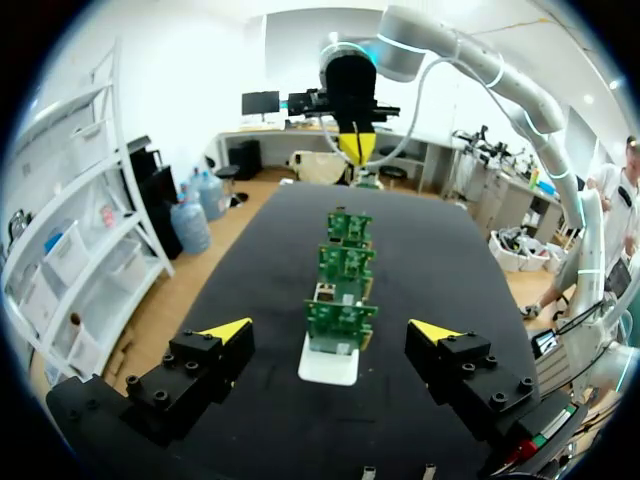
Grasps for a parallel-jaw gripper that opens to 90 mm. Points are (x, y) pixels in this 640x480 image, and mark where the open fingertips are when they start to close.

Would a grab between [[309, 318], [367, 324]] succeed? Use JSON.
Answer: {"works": false, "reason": "too_narrow"}

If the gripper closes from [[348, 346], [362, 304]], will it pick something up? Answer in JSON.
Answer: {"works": true}

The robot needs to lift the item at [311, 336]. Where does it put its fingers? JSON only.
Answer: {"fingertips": [[295, 316], [381, 325]]}

